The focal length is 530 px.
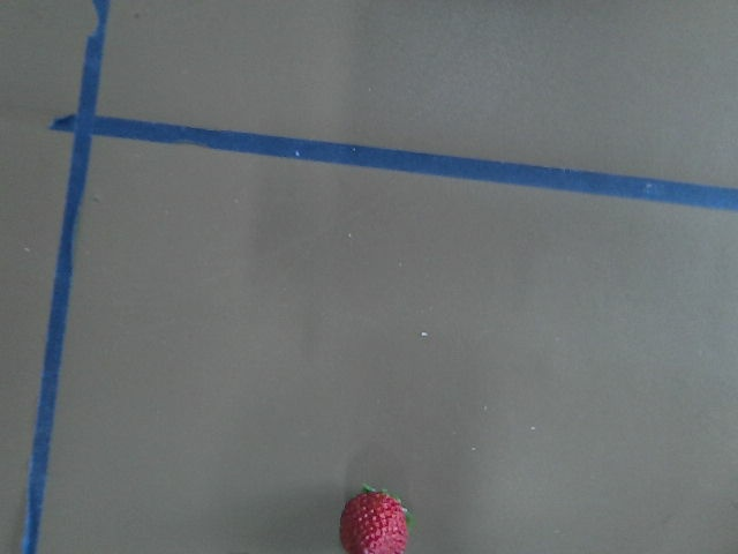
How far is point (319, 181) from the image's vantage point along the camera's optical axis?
25.9cm

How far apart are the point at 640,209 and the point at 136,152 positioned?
24.4 cm

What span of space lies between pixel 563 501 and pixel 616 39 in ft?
0.704

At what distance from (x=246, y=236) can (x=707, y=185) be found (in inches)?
8.49

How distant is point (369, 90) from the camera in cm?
25.5

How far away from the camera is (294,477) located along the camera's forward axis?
0.263 meters

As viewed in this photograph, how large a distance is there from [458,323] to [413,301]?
2.4 cm

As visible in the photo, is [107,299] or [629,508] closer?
[629,508]

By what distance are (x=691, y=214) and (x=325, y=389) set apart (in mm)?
188

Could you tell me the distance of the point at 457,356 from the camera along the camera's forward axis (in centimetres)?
25.3

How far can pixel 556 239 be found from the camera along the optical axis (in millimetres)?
247

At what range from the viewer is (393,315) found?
0.256m

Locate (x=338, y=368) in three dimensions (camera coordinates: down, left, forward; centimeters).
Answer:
(4.6, 1.6, 26.0)

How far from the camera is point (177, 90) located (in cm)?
26.6

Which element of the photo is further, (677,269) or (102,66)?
(102,66)

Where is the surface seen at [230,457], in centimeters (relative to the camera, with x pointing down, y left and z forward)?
(9.1, 7.0, 26.6)

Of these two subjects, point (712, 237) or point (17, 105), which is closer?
point (712, 237)

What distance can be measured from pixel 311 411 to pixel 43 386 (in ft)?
0.466

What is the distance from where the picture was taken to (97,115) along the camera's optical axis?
27.0 centimetres

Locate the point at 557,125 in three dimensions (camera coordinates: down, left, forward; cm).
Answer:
(-6.9, -8.6, 24.6)

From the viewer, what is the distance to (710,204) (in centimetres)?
24.0
